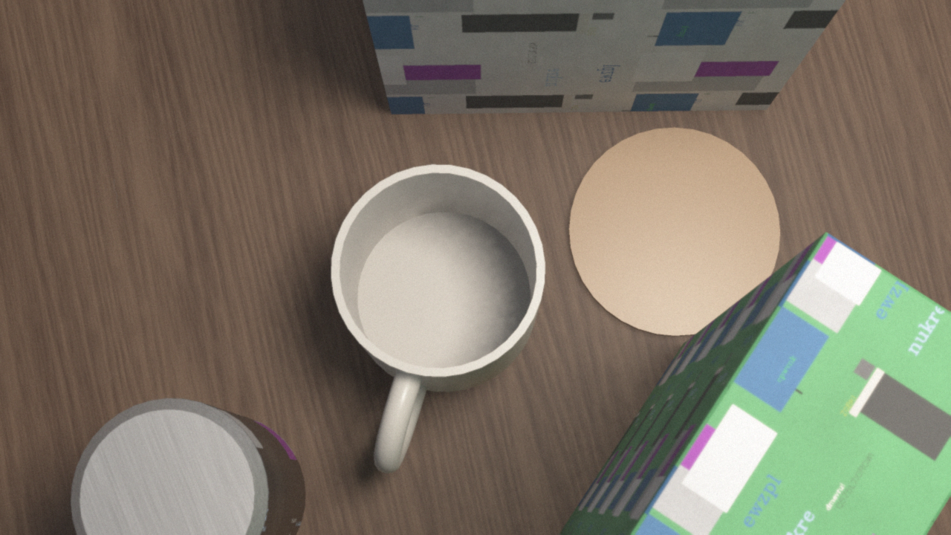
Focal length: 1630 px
[request] What is the depth value of the coaster @ [672, 229]?
A: 1023 millimeters
B: 670 millimeters
C: 1564 millimeters
D: 2390 millimeters
[reply] B
[request] Give me the range from the camera to point [625, 98].
A: 3104 millimeters
B: 1850 millimeters
C: 1103 millimeters
D: 657 millimeters
[reply] D
[request] The coaster @ [672, 229] and the mug @ [436, 287]: distance?
A: 195 millimeters
B: 100 millimeters
[reply] B
